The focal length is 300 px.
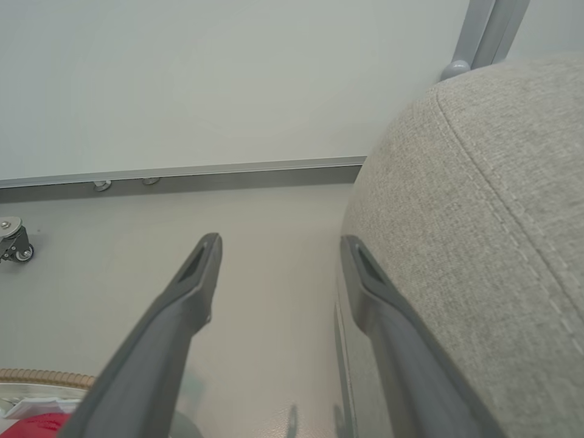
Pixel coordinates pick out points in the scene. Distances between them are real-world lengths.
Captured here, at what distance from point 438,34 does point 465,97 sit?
31.1 cm

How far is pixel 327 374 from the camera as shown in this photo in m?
0.383

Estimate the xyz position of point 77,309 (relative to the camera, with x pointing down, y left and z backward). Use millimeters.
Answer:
(145, 342, -445)

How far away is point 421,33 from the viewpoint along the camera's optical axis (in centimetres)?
41.0

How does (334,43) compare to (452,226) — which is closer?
(452,226)

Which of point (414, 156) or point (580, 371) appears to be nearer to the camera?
point (580, 371)

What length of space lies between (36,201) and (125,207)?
0.227m

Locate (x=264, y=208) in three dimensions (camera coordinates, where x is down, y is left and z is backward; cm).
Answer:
(-1.9, 5.4, -57.7)

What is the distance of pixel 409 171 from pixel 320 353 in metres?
0.305

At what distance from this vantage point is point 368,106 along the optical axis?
19.12 inches

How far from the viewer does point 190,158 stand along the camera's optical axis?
53.7 centimetres

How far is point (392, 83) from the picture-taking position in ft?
1.509

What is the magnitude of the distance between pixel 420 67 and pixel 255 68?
9.49 inches

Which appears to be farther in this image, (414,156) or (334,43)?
(334,43)

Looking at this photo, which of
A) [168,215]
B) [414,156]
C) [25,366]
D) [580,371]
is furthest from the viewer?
[168,215]

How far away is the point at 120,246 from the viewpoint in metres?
0.527

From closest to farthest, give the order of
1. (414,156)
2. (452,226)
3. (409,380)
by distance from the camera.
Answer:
(409,380)
(452,226)
(414,156)

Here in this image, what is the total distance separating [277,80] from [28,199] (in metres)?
0.622

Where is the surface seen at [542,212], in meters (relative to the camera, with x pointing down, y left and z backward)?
(-0.002, -0.094, -0.116)

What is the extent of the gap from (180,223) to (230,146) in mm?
177

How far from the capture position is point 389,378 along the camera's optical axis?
0.230 ft

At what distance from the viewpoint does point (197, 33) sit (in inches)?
15.27

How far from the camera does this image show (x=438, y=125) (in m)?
0.177
